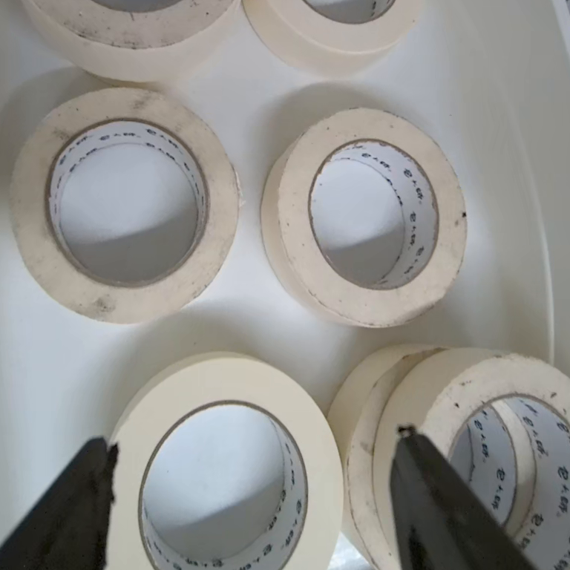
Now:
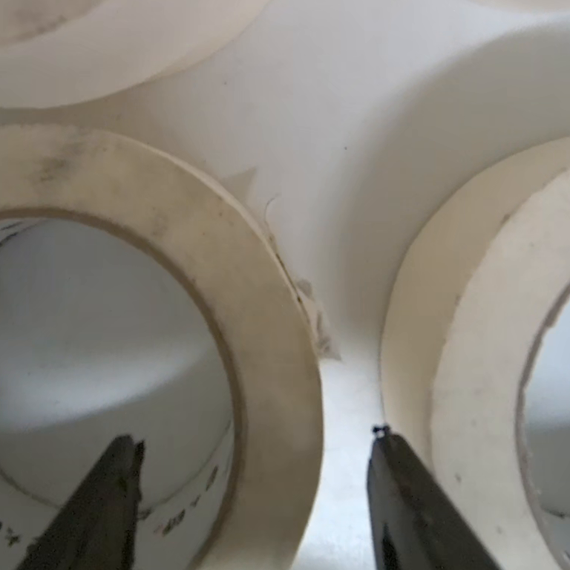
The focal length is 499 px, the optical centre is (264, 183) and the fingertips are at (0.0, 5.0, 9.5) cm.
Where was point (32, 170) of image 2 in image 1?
[130, 103]
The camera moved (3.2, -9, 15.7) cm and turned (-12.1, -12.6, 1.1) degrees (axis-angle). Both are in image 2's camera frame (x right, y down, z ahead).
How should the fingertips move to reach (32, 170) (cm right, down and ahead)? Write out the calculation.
Same point in image 1: (130, 103)
Lens distortion: small
With the camera's turn undone = (130, 103) rotated by (12.1, 12.6, -1.1) degrees = (236, -4)
Parallax in x = 236 - 32 = 204 px
Pixels from centre = 236 - 264 = -28 px
Depth = (focal length · move right - pixels from centre · move ahead) / parallax = (499 · 3.2 - (-28) · 15.7) / 204 = (1596.8 - (-439.6)) / 204 = 2036.4 / 204 = 10.0 cm
Right of the camera = (x - centre x) · depth / focal length = (32 - 264) · 10.0 / 499 = -4.6 cm
Down from the camera = (y - centre y) · depth / focal length = (170 - 183) · 10.0 / 499 = -0.3 cm
Offset = (right, down, depth) - fingertips = (-4.6, -0.3, 10.0) - (0.0, 5.0, 9.5) = (-4.6, -5.3, 0.5) cm
Between the fingers? no
